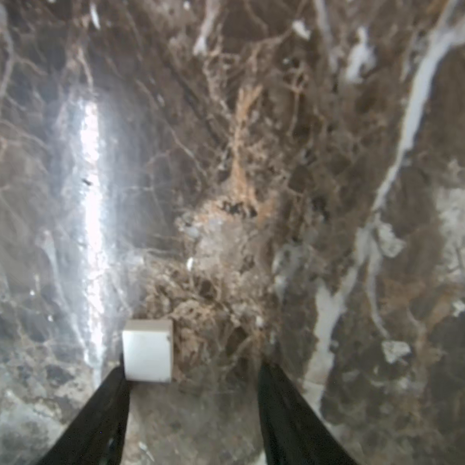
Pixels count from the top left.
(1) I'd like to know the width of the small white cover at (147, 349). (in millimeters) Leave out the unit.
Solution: 18
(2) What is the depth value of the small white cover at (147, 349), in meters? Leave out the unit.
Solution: 0.093
